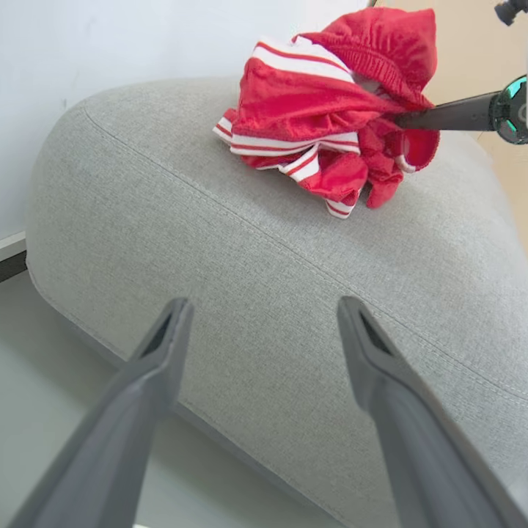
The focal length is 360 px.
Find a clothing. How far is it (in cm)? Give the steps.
Location: (332, 109)
Edges: (322, 29), (330, 213)
Size in pixels = √((330 − 322)² + (213 − 29)²) = 184 px
Actual size ≈ 14.6 cm
Distance = focal length × actual size / size in pixels = 360 × 14.6 / 184 = 28.6 cm
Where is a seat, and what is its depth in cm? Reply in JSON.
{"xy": [254, 242], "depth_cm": 29.5}
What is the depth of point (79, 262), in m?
0.357
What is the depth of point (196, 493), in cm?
42.9
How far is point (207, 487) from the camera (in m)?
0.436
